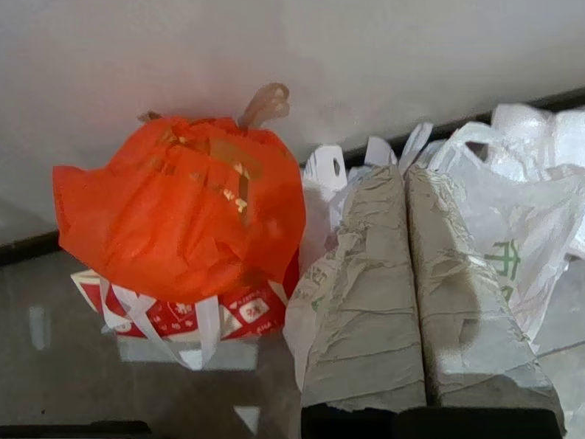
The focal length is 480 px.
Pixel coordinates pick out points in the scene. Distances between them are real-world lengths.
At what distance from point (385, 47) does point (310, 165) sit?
0.219 meters

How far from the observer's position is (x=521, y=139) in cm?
61.2

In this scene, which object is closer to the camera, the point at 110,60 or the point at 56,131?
the point at 110,60

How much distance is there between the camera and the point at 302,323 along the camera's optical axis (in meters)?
0.506

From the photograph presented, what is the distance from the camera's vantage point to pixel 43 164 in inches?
24.98

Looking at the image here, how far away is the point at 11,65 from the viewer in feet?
1.581

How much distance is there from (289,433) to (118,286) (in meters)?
0.313

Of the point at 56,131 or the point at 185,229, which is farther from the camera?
the point at 56,131

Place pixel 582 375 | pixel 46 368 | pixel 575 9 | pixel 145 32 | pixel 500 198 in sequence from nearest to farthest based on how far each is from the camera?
pixel 500 198 → pixel 145 32 → pixel 575 9 → pixel 582 375 → pixel 46 368

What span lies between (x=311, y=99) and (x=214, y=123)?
0.143 meters

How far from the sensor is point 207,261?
0.484 meters

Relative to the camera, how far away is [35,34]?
0.455 m

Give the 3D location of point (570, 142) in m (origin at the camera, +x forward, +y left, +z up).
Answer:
(0.587, -0.369, 0.103)

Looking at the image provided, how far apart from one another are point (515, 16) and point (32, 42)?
1.684 feet

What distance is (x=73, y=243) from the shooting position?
1.588 feet

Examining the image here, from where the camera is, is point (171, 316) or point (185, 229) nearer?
point (185, 229)

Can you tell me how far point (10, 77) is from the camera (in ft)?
1.632

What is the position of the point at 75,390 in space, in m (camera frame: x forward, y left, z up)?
(0.744, 0.310, -0.248)

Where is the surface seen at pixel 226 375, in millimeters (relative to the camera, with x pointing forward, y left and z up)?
(710, 92, -224)

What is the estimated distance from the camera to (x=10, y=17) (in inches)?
17.13

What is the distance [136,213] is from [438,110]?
0.455 meters

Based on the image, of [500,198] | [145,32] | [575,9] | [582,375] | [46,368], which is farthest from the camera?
[46,368]

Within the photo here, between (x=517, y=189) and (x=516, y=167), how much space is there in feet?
0.747
